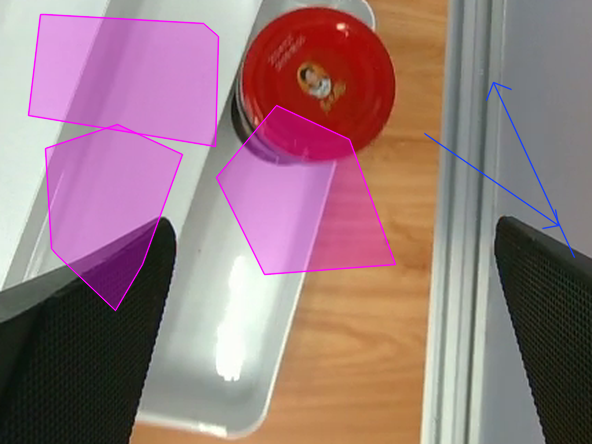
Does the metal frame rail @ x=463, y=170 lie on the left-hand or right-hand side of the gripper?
Right.
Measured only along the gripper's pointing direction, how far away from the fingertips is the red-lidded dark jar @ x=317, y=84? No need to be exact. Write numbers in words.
Eight centimetres.
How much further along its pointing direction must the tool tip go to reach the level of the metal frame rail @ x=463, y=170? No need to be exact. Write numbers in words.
Eighteen centimetres.
